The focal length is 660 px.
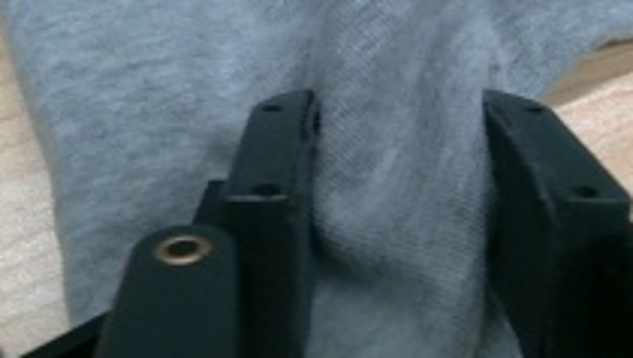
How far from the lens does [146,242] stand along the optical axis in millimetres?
71

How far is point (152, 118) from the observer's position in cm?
9.8

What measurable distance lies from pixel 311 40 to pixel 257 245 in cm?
4.2

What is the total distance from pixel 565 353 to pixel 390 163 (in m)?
0.033

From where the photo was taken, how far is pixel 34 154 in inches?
4.51

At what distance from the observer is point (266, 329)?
7.5 centimetres

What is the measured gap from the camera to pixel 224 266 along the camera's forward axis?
0.221 feet

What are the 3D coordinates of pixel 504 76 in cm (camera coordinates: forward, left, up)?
(10.4, -3.0, 1.7)

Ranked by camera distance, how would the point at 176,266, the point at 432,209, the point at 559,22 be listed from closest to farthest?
1. the point at 176,266
2. the point at 432,209
3. the point at 559,22

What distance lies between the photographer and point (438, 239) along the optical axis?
8.7cm

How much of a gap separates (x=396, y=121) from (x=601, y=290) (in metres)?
0.036

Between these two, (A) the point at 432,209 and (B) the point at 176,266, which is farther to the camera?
(A) the point at 432,209

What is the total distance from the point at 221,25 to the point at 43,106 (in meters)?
0.031

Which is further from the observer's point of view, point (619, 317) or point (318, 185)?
point (318, 185)

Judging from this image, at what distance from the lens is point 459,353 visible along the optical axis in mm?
85

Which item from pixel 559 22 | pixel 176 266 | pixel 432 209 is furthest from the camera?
pixel 559 22

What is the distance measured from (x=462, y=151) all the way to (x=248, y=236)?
0.112ft

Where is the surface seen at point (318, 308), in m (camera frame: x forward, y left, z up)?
(0.090, 0.000, -0.017)

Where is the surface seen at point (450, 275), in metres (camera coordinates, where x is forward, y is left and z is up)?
(0.086, -0.017, -0.012)

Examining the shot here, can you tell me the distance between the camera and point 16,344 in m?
0.103

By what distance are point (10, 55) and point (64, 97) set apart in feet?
0.090

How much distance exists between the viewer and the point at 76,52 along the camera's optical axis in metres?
0.101
